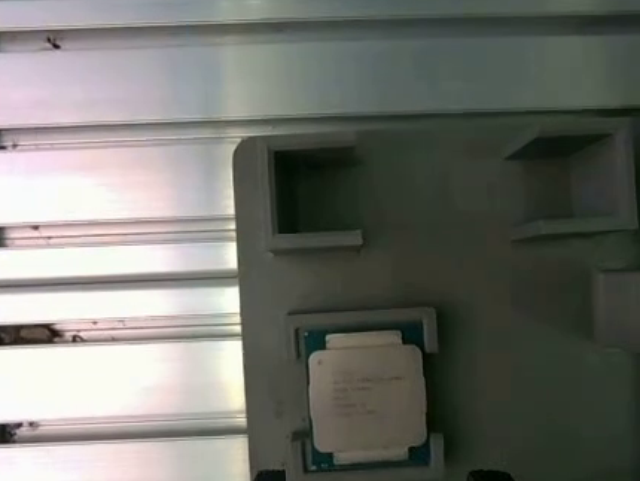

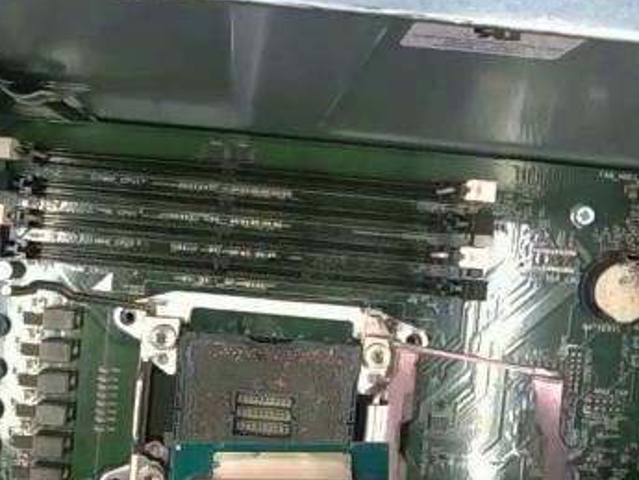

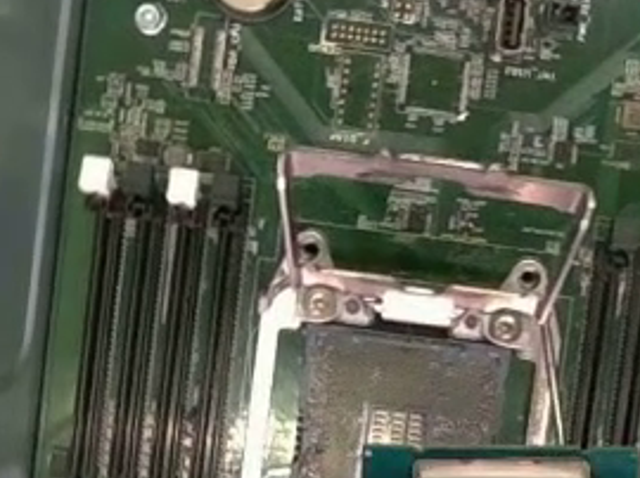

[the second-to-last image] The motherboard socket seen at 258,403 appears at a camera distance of 23.9 cm.
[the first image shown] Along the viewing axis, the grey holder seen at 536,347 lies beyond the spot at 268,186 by 3.3 cm.
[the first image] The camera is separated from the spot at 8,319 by 24.2 cm.
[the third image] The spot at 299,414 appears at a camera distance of 24.1 cm.
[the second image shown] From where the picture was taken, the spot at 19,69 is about 19.4 cm away.
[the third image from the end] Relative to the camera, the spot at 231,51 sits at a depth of 24.5 cm.
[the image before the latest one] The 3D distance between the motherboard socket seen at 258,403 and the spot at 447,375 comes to 6.4 cm.
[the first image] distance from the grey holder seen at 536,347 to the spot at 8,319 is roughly 21.4 cm
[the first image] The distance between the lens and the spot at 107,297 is 24.2 cm.
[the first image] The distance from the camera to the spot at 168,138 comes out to 24.5 cm.
